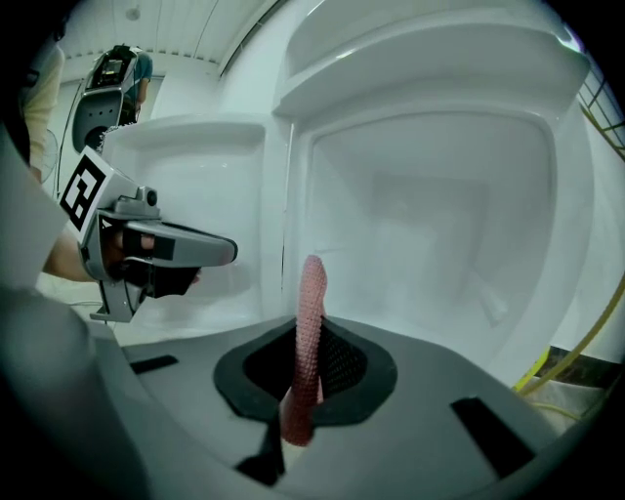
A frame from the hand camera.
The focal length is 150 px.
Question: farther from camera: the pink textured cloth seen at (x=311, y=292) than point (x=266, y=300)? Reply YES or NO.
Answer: NO.

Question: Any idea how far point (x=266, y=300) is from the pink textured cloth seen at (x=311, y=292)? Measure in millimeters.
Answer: 155mm.

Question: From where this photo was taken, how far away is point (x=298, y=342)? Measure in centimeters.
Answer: 8.0cm.

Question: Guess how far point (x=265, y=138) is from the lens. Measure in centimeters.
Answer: 15.6cm.

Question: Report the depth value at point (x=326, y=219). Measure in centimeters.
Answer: 21.0cm.

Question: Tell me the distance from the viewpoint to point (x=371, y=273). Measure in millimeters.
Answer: 294mm.

